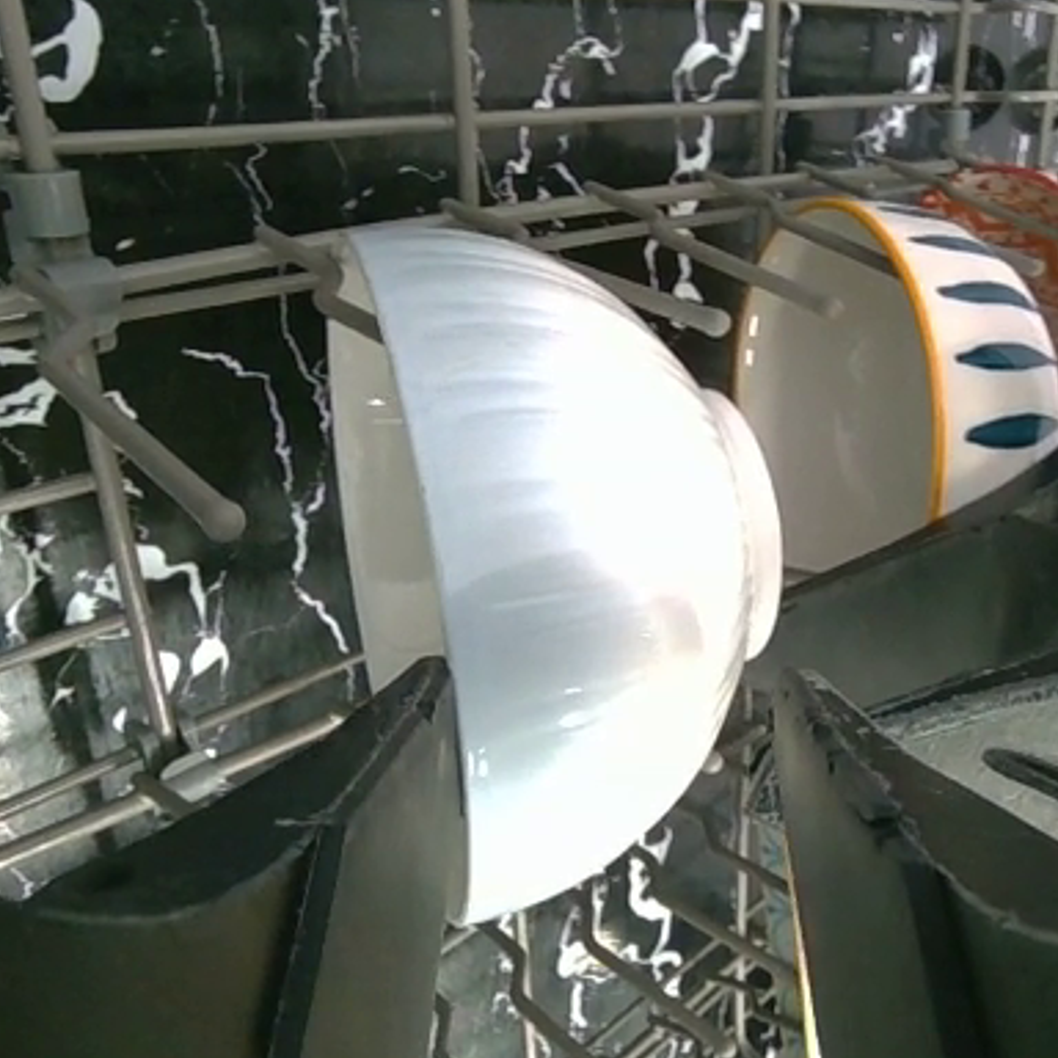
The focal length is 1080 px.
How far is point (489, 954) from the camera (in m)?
0.376
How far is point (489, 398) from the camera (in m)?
0.144
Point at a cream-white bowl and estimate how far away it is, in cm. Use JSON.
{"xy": [563, 519], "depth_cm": 14.5}
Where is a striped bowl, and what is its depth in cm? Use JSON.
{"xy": [965, 417], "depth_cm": 22.3}
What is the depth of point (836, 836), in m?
0.106
